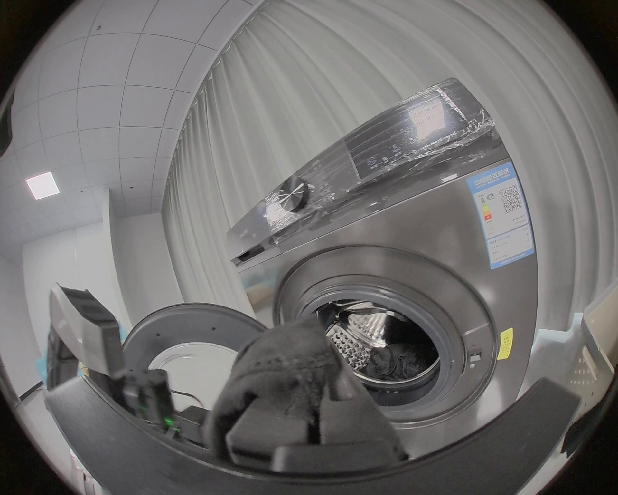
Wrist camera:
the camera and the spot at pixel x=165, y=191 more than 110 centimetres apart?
Yes.
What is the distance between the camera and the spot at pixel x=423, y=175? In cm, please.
The depth is 16.2 centimetres.
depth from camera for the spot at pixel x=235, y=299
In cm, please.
It's 132.2 centimetres away.
